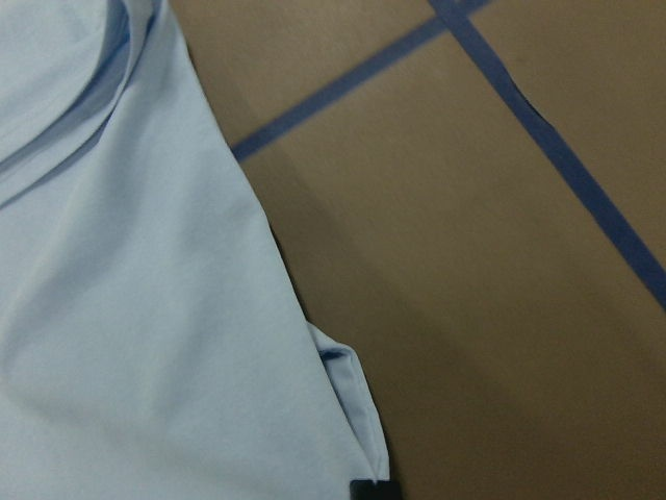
Question: need distance the shirt seen at [124, 314] to point [354, 189]
Use cm.
Answer: 12.2 cm

Question: Quick sanity check: point [199, 480] more than 16 cm out from the camera?
Answer: yes

Question: Tell me if the shirt seen at [124, 314] is beyond 50 cm from the camera.
Answer: no

Question: Compute the depth of point [319, 343] in camera coordinates. Use cm.
Answer: 20.7 cm

Question: Tell me how far into the scene point [354, 189] sits, measured from the camera. Use cm.
Answer: 21.9 cm

Question: Find the depth of point [284, 410]. Use cm.
Answer: 20.2 cm

